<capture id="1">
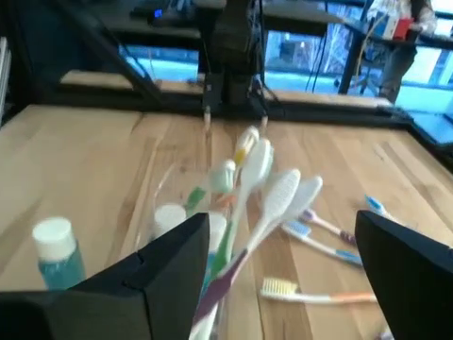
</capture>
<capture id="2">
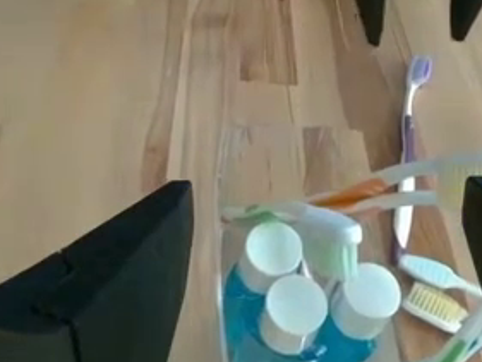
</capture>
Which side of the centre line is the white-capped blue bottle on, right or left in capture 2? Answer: right
